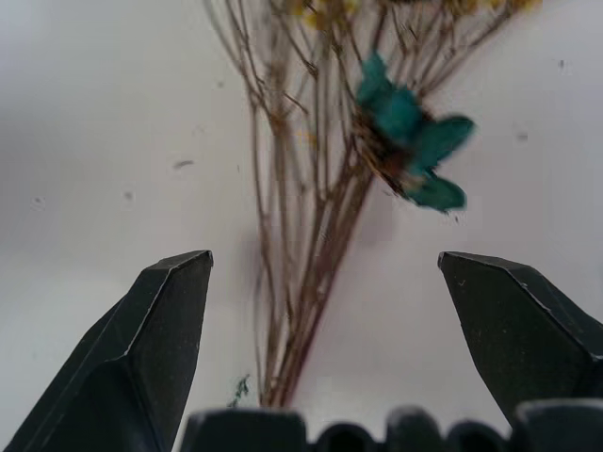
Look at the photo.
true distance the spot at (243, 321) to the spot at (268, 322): 0.9 cm
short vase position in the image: No short vase in this image
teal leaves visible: Yes
